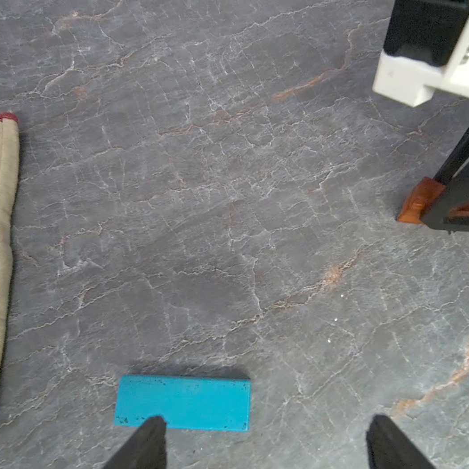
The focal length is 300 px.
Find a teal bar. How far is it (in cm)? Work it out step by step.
Location: (196, 403)
Opposite edges: (117, 400), (249, 406)
Size in the image = sqrt((249 - 117)**2 + (406 - 400)**2) = 132 px
Physical size ~ 9.0 cm
Distance = focal length * physical size / size in the image = 300 * 9.0 / 132 = 20.5 cm
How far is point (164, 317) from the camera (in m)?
0.231
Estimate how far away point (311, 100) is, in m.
0.282
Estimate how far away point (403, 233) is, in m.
0.247
